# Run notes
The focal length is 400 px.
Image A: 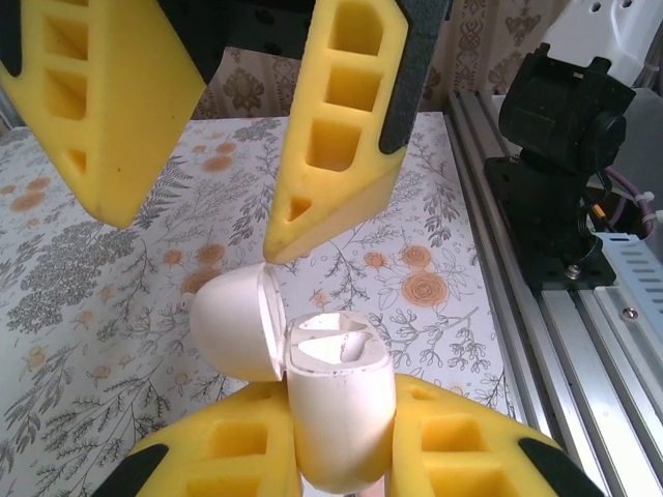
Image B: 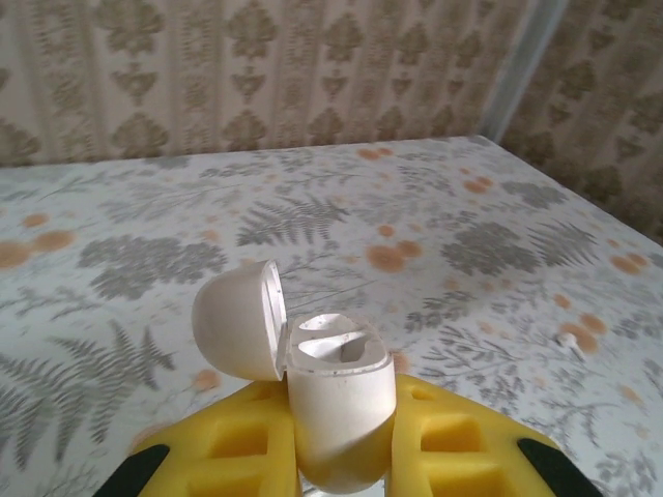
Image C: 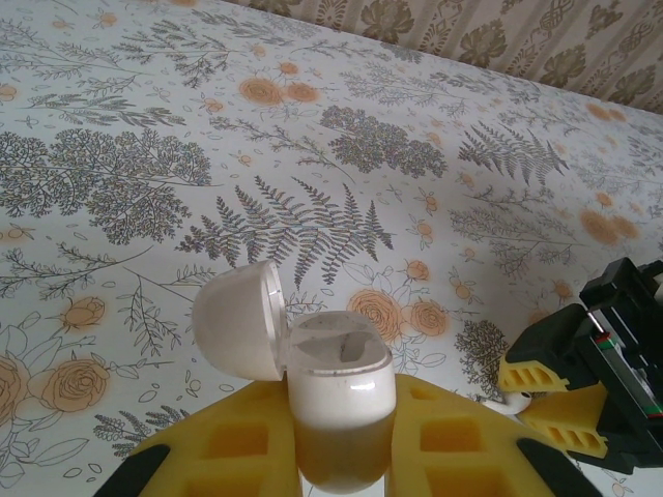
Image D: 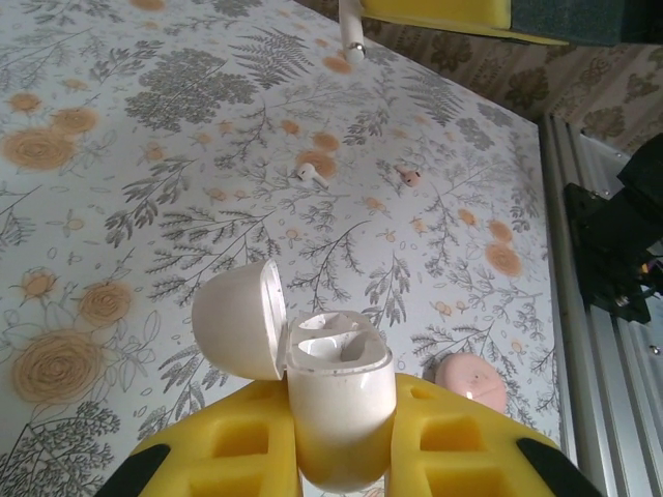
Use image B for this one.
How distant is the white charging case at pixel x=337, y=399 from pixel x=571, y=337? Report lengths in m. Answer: about 0.427 m
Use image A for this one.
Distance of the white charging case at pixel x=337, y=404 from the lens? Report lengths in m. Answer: about 0.066 m
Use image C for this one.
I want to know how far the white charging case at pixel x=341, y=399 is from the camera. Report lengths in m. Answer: about 0.066 m
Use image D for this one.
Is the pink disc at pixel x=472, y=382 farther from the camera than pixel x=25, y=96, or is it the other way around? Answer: pixel x=25, y=96
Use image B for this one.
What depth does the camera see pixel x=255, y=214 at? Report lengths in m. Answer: about 0.477 m
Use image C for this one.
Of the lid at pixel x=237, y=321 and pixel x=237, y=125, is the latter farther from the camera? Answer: yes
